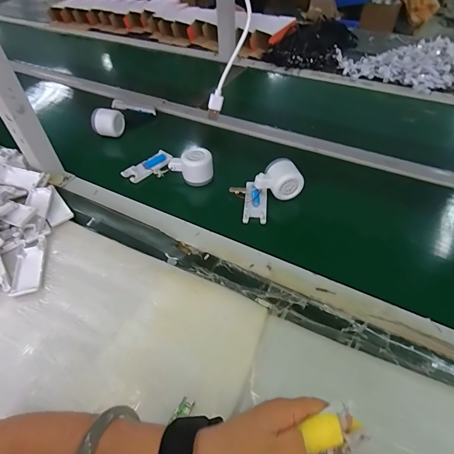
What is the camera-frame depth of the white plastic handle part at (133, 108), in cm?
80.4
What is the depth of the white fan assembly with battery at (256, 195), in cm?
56.7
